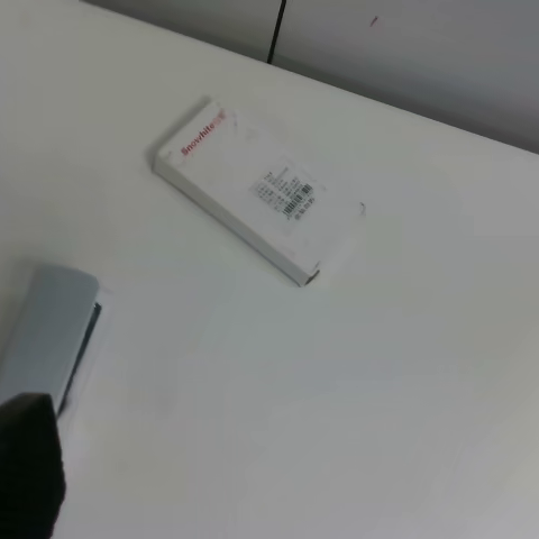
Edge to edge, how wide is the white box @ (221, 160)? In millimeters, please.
75 mm
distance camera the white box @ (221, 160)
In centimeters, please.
51.8 cm
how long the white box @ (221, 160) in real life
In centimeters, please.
14.8 cm
